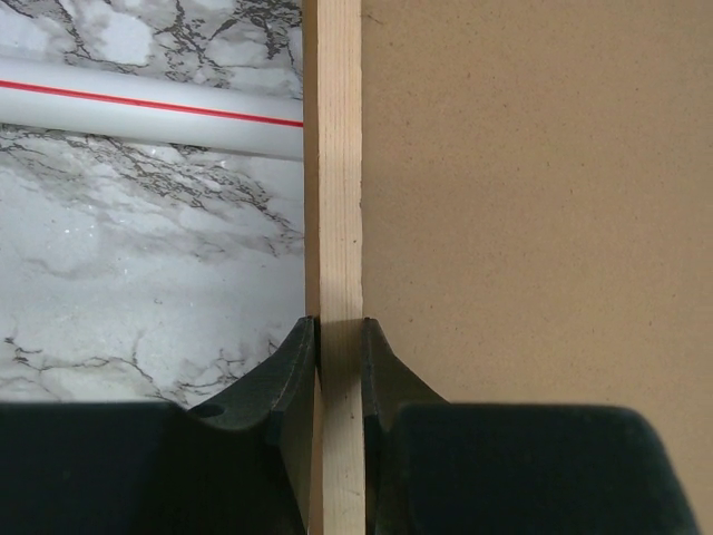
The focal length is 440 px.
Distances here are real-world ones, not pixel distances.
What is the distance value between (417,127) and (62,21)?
157mm

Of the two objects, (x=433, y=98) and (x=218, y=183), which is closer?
(x=433, y=98)

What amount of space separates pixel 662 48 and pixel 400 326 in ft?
0.53

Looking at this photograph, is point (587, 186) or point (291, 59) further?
point (291, 59)

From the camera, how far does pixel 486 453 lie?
32mm

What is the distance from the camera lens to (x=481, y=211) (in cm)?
16.9

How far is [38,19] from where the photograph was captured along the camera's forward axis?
18.0cm

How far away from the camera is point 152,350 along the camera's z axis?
21.5 cm

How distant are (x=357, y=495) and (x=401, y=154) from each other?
12.0 centimetres

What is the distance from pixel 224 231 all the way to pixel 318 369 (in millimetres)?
106

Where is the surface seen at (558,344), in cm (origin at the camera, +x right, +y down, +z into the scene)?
(8.3, 3.0, 18.1)

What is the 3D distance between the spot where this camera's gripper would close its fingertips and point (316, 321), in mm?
12

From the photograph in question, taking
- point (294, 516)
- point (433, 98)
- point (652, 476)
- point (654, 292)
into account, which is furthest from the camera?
point (654, 292)

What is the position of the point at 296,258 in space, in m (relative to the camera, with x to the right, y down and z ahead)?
(-0.033, -0.008, 0.225)

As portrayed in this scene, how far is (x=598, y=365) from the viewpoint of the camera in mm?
186

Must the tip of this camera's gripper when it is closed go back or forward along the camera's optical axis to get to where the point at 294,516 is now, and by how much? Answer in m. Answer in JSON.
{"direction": "back", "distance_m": 0.063}

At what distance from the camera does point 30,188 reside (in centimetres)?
19.0

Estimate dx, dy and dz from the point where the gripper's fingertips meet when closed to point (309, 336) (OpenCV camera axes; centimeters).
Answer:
(-0.8, -0.1, -2.6)

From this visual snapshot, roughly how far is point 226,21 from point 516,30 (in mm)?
127

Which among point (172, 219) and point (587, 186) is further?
point (172, 219)

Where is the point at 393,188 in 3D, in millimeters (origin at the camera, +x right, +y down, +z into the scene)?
(12, -31, 161)

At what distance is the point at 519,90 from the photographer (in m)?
0.17

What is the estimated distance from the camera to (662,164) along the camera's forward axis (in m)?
0.18

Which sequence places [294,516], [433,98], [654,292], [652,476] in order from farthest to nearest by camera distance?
[654,292] → [433,98] → [294,516] → [652,476]

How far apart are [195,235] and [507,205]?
14.3 cm

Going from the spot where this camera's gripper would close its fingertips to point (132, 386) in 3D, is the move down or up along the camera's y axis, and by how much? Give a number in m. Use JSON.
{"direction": "down", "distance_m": 0.037}

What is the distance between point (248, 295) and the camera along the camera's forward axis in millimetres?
222
